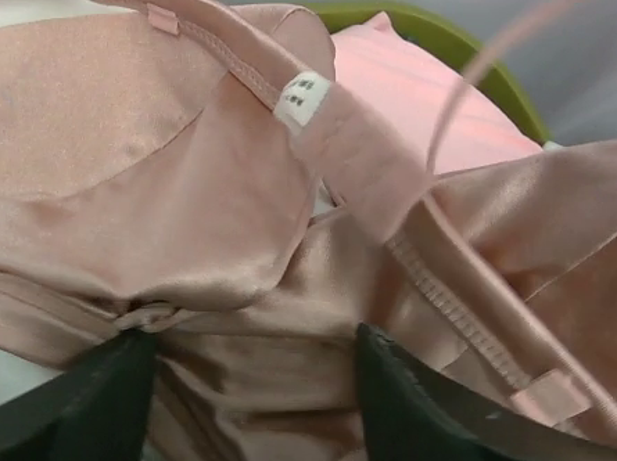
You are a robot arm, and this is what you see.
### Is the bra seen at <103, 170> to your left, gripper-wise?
yes

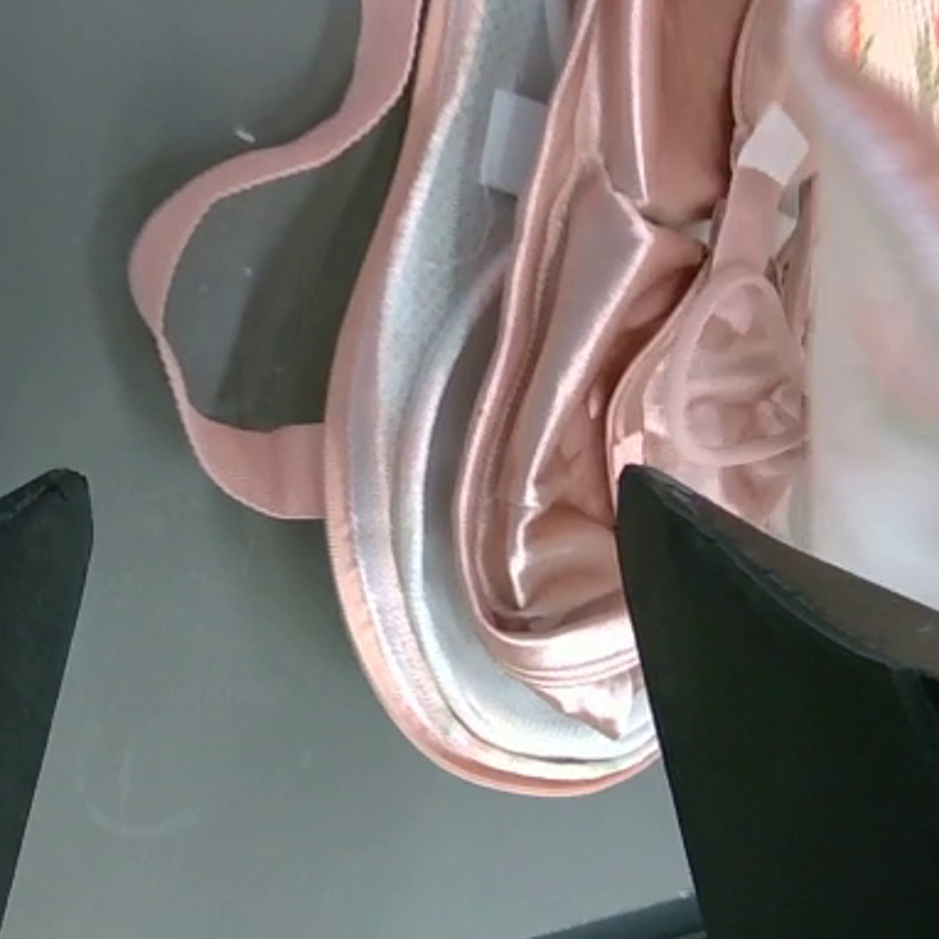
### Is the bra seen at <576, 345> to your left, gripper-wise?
no

